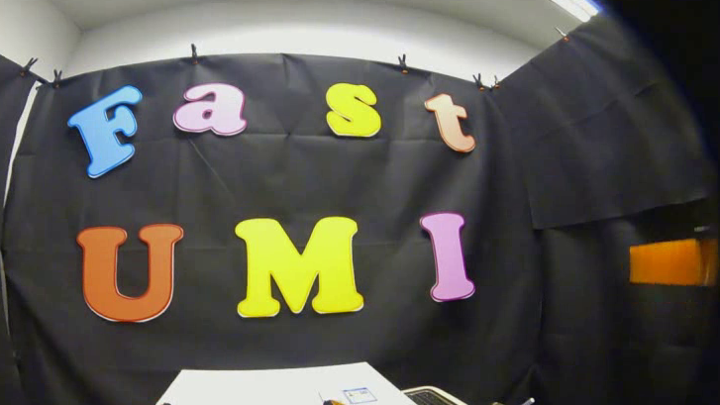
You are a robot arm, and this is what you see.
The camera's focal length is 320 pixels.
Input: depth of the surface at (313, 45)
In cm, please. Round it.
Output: Looks like 104 centimetres.
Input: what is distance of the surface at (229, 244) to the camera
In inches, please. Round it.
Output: 28 inches or so.
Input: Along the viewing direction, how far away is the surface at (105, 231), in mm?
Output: The depth is 595 millimetres.
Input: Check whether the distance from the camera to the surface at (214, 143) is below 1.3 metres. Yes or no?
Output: yes
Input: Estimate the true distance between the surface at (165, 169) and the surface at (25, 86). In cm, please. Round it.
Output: Estimated: 65 centimetres.
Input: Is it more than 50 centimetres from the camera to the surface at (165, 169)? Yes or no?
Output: yes
